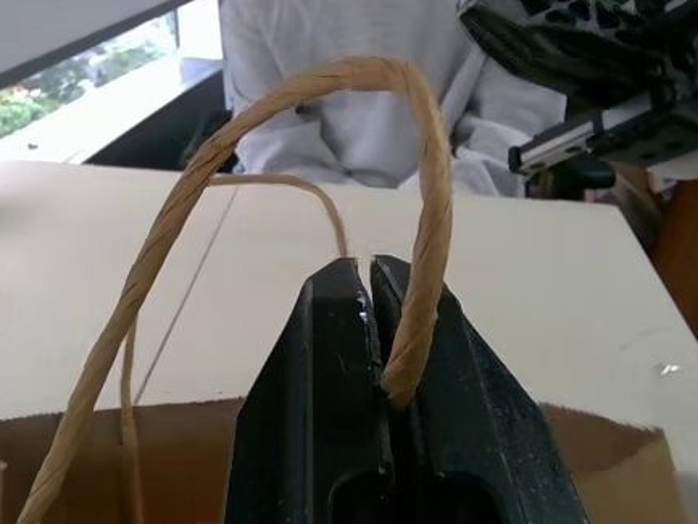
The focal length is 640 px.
Input: Tell me the distance from the viewpoint to point <469, 349>.
Output: Point <469, 349> sits about 71 mm away.
Input: Estimate the distance from the camera to point <637, 273>.
Output: It's about 575 mm away.
Input: whether point <531, 118> is farther from the viewer than point <489, 387>
Output: yes
Input: Given point <205, 270> and point <415, 334>, return the one closer to the camera.
Output: Point <415, 334> is in front.
Input: I'm checking: point <577, 507> further than 30 mm from the camera?
Output: yes
Input: Estimate the real-world distance between point <577, 507> and point <637, 273>.
Output: 565 mm
Input: Give me the direct distance from point <531, 118> to point <489, 387>.
Output: That's roughly 801 mm.
